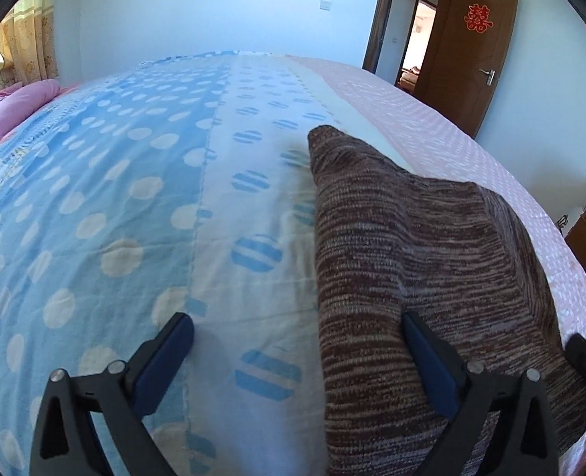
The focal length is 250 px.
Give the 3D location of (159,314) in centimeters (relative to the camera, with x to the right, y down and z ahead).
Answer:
(-6.8, 3.9, 10.8)

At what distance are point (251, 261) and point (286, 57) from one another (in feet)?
3.321

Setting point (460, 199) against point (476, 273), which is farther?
point (460, 199)

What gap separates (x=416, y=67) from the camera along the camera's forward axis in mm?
2981

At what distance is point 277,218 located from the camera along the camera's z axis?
0.164m

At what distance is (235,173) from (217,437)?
0.596 ft

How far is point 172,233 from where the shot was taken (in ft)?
0.473

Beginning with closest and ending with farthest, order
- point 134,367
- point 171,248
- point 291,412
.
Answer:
1. point 134,367
2. point 291,412
3. point 171,248

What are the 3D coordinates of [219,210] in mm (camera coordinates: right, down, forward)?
(-50, -19, 162)

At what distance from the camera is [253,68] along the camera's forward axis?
53.4 centimetres

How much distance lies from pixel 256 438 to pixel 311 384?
0.036 meters

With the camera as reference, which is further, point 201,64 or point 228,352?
point 201,64

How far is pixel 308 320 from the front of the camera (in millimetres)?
118

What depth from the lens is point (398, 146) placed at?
0.288 meters

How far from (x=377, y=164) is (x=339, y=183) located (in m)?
0.037

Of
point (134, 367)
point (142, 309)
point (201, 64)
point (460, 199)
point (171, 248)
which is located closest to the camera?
point (134, 367)

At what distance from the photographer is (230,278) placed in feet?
0.424

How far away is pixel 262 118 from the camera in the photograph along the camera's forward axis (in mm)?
278

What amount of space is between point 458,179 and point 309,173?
20.7 centimetres

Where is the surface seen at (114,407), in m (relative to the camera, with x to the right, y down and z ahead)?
(-0.048, 0.045, 0.041)

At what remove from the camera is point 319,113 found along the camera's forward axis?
1.047 feet

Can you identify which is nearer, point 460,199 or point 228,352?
point 228,352

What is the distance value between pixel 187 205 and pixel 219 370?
0.114 m
